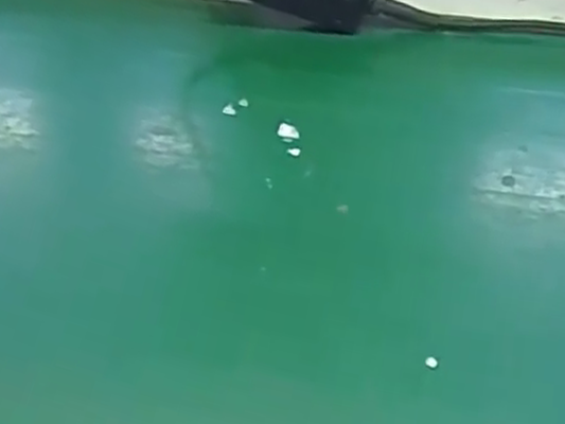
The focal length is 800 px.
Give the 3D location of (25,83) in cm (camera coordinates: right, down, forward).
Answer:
(-18.3, -9.2, 57.5)

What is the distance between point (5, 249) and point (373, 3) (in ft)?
1.085

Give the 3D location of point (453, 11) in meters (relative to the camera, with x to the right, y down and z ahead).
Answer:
(0.130, -0.152, 0.596)

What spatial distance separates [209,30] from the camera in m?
0.629

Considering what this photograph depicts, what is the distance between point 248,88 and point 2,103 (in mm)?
182

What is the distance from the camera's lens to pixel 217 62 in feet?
2.049

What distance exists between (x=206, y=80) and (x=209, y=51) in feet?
0.075

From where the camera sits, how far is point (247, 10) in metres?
0.636

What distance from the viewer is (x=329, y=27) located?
0.586m

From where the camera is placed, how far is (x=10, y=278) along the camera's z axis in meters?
0.618

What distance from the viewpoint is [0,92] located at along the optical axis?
0.564m

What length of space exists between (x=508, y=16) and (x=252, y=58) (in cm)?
20.1

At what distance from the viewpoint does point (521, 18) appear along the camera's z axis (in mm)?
600

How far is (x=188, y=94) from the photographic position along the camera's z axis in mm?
619

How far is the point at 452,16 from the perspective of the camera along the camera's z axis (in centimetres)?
59.4

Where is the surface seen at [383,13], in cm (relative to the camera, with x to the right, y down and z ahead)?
(7.5, -14.8, 58.7)

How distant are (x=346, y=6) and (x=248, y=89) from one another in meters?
0.105
